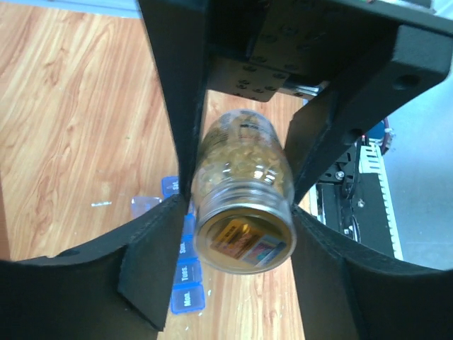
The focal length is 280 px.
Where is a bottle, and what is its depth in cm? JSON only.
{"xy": [243, 189], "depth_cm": 10.5}
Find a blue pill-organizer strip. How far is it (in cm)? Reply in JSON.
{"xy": [187, 293], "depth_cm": 31.9}
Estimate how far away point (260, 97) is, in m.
0.168
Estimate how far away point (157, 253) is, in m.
0.113
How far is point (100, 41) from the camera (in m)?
0.499
